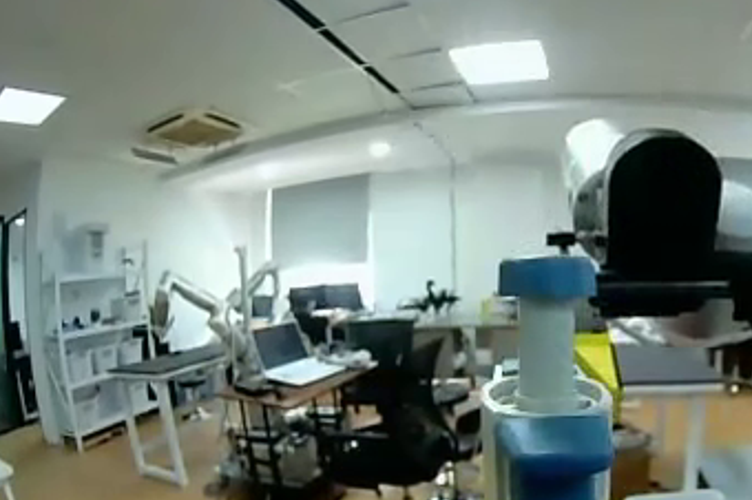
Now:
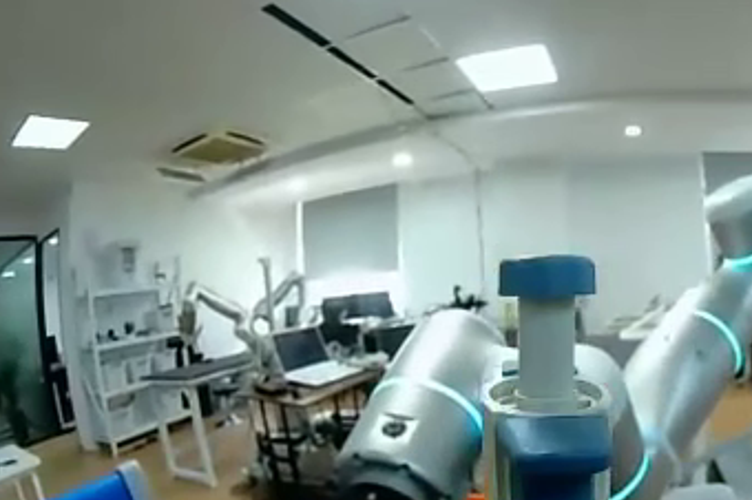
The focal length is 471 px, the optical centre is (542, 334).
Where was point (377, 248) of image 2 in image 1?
[345, 239]
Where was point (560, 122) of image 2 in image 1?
[544, 119]
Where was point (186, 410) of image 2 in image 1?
[153, 402]
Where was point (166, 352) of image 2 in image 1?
[132, 342]
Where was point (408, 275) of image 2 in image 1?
[376, 267]
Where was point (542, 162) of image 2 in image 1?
[520, 158]
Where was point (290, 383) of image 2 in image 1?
[271, 382]
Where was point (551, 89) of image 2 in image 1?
[541, 86]
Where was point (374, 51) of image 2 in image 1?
[366, 37]
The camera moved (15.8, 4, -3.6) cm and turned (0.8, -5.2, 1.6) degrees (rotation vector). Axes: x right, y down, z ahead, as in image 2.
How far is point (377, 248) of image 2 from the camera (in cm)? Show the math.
Match in image 1: (345, 239)
Lens distortion: too large to triangulate
Estimated depth: about 560.5 cm
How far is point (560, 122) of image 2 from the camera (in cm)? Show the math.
Match in image 1: (544, 119)
Lens distortion: too large to triangulate
Estimated depth: about 390.5 cm
